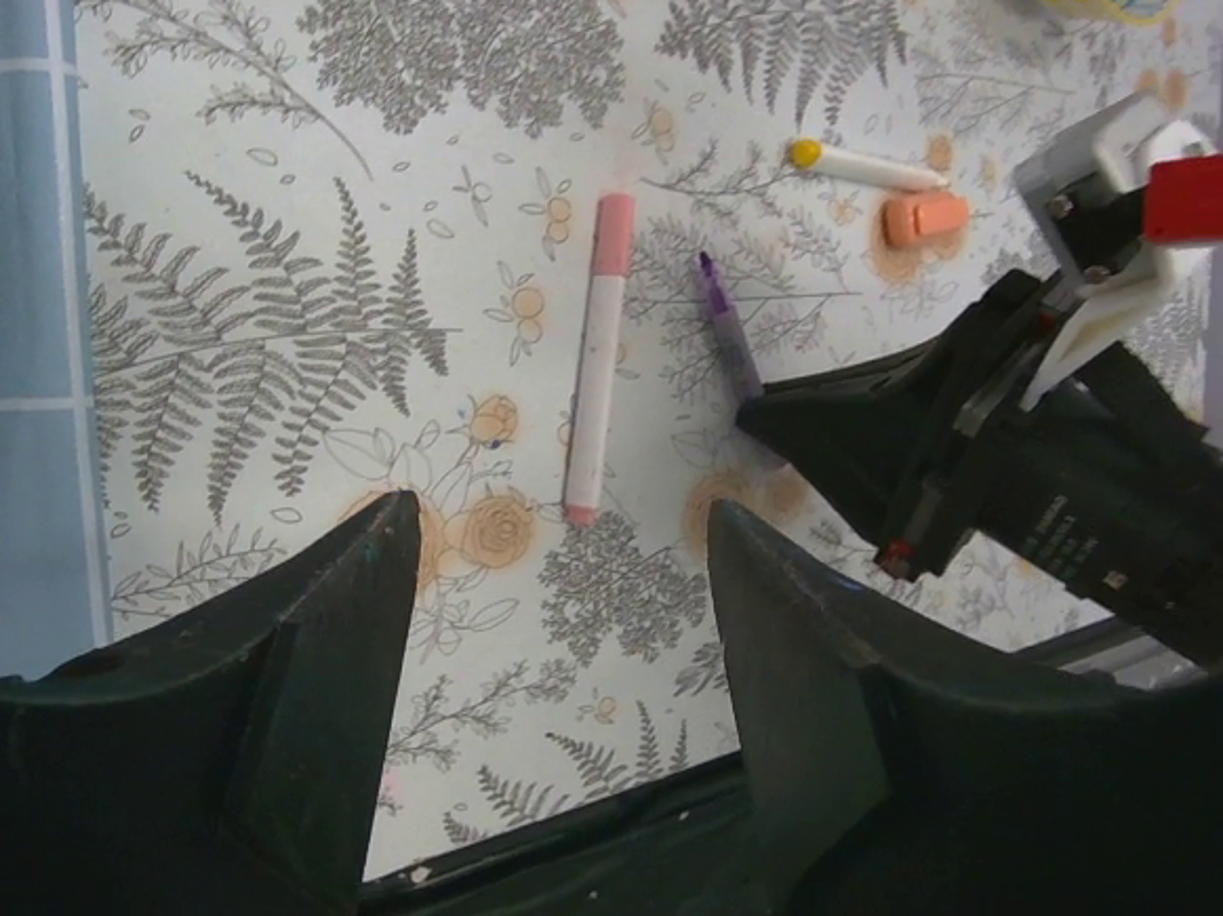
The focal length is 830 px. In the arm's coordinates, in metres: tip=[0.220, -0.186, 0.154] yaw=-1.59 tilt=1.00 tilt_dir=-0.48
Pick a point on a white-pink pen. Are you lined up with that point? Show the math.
White-pink pen: pixel (615, 205)
Where the gripper would land if it went straight down: (320, 465)
Gap right in the picture: about 0.105 m
Gap up in the picture: about 0.093 m
Picture right, in the arm's axes = (cos(yaw), sin(yaw)) = (cos(-1.59), sin(-1.59)) = (-0.019, -1.000)
Picture up, in the arm's axes = (-sin(yaw), cos(yaw)) = (1.000, -0.019)
Move = gap right * picture right + gap up * picture up = 0.105 * (-0.019, -1.000) + 0.093 * (1.000, -0.019) = (0.091, -0.107) m
New position = tip + move = (0.220, -0.186) + (0.091, -0.107) = (0.311, -0.293) m
Length of the move = sqrt(0.091^2 + (-0.107)^2) = 0.140 m
Lined up (within 0.02 m)? 0.140 >= 0.02, so no
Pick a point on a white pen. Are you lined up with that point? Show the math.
White pen: pixel (811, 156)
Where the gripper would land if it went straight down: (320, 465)
Gap right in the picture: about 0.207 m
Gap up in the picture: about 0.126 m
Picture right, in the arm's axes = (cos(yaw), sin(yaw)) = (cos(-1.59), sin(-1.59)) = (-0.019, -1.000)
Picture up, in the arm's axes = (-sin(yaw), cos(yaw)) = (1.000, -0.019)
Move = gap right * picture right + gap up * picture up = 0.207 * (-0.019, -1.000) + 0.126 * (1.000, -0.019) = (0.122, -0.209) m
New position = tip + move = (0.220, -0.186) + (0.122, -0.209) = (0.342, -0.395) m
Length of the move = sqrt(0.122^2 + (-0.209)^2) = 0.242 m
Lined up (within 0.02 m)? 0.242 >= 0.02, so no
